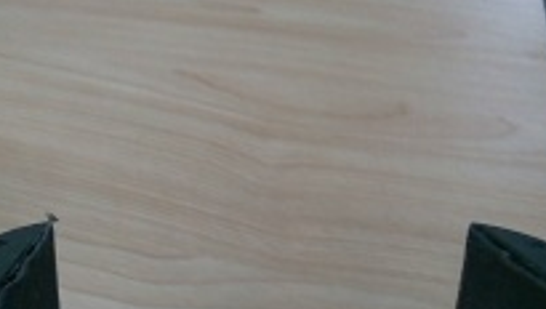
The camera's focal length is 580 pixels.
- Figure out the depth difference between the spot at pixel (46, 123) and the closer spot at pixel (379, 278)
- 4.2 centimetres
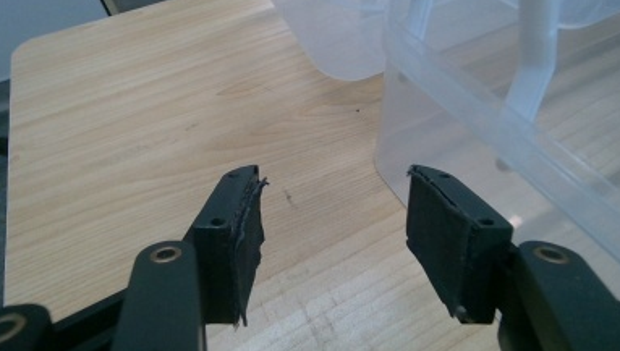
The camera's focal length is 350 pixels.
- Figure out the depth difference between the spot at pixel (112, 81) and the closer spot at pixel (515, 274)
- 23.1 centimetres
